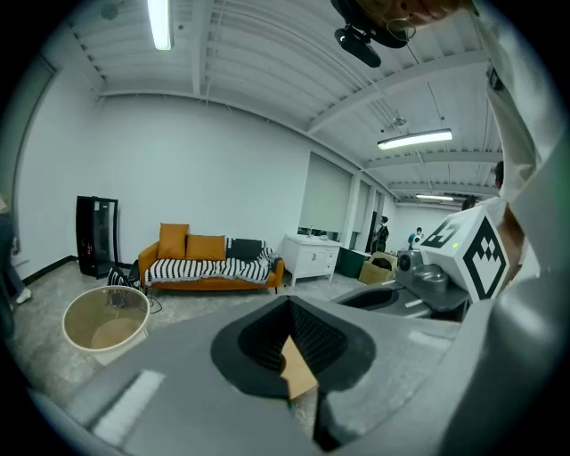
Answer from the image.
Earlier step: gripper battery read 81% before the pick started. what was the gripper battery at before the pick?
81%
need distance point (268, 199) to the striped throw at (209, 266)
[metres]
The distance is about 1.36m.
Quick one: depth of point (365, 140) in metres?
I'd estimate 2.16m.
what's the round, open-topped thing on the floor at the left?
It looks like a waste bin.
Camera-wise, the white cabinet at (312, 253) or the striped throw at (209, 266), which is closer?
The striped throw is nearer.
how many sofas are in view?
There is one sofa in view.
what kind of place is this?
It's an indoor room with white walls, a grey floor and strip lights on the ceiling.
